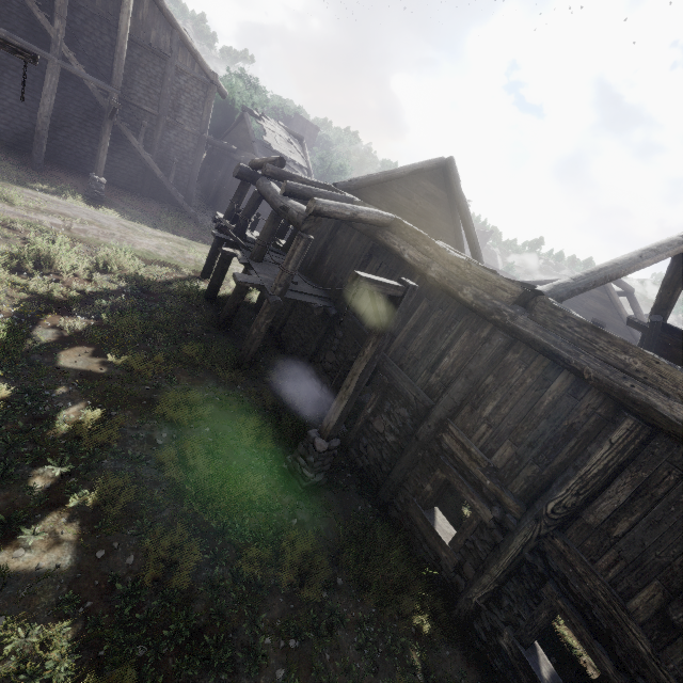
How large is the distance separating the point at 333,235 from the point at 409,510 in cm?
853

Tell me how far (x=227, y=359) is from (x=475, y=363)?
7.17 meters

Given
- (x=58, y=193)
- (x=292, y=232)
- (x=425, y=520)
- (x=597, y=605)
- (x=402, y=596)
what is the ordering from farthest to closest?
(x=58, y=193), (x=292, y=232), (x=425, y=520), (x=402, y=596), (x=597, y=605)

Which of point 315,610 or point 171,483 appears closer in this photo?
point 315,610

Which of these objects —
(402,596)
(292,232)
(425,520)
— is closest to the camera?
(402,596)

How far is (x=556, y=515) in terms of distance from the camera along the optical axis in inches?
207

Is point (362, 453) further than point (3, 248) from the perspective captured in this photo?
No

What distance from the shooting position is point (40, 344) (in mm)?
7578

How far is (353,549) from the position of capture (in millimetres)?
6309

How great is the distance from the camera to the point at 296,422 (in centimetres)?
916

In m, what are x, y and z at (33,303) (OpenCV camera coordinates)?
(-7.59, -0.93, 8.42)

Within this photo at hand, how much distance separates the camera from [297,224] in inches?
345

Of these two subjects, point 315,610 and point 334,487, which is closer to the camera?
point 315,610

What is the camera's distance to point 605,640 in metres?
4.64

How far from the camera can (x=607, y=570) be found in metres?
4.76

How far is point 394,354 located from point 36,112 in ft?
74.2

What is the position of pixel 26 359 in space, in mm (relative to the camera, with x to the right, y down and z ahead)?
(-6507, 363, 7047)

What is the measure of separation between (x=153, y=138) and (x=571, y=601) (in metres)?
26.8

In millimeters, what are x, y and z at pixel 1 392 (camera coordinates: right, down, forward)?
(-6054, 903, 6082)

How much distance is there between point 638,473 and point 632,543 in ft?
3.06

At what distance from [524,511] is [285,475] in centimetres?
460

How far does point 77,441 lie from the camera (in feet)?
19.5

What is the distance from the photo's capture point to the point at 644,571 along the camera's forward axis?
4488mm
